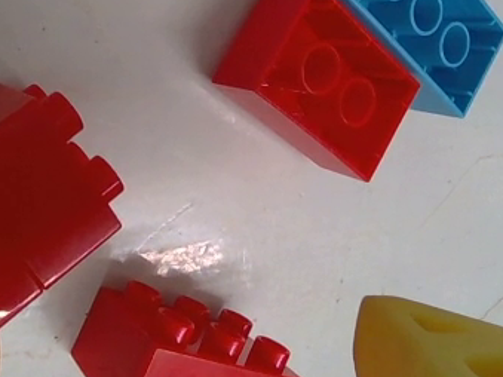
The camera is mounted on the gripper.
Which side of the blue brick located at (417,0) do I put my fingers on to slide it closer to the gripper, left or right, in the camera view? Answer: right
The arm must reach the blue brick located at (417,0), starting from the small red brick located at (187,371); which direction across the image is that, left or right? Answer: right
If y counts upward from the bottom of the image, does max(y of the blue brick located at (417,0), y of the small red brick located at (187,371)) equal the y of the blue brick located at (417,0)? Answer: yes
